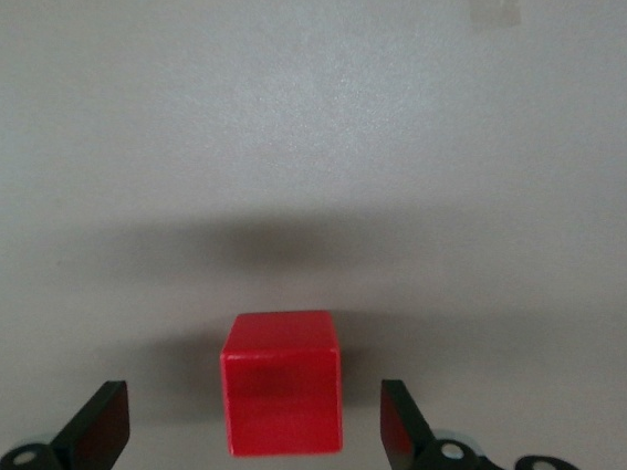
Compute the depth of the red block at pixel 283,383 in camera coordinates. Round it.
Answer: 18 cm
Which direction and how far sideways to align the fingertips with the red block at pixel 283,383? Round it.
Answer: right by 1 cm
